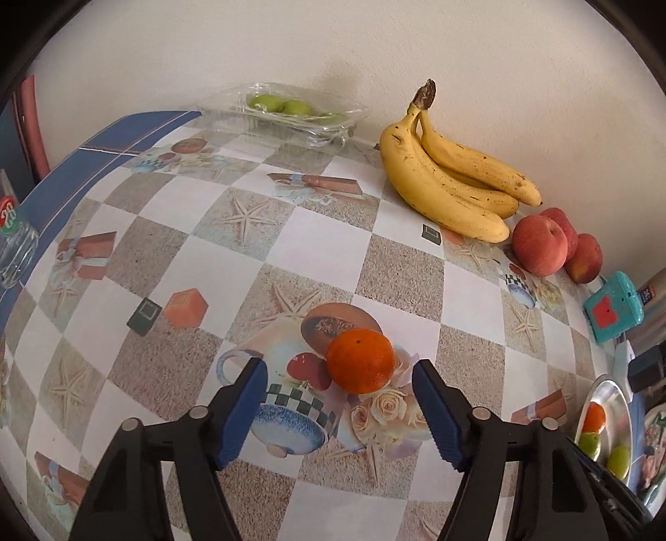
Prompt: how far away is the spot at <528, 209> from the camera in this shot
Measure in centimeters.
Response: From the viewpoint of this photo, the spot at <528, 209> is 30 centimeters away.

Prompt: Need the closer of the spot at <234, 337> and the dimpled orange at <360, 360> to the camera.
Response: For the spot at <234, 337> versus the dimpled orange at <360, 360>, closer to the camera is the dimpled orange at <360, 360>.

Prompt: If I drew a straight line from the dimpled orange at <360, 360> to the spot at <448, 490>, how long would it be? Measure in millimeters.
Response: A string stretched from the dimpled orange at <360, 360> to the spot at <448, 490> would measure 110 millimeters.

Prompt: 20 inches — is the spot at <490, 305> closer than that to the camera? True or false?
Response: true

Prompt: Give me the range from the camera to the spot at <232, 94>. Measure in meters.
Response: The spot at <232, 94> is at a depth of 0.25 meters.

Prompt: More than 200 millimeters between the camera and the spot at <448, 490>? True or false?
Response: false

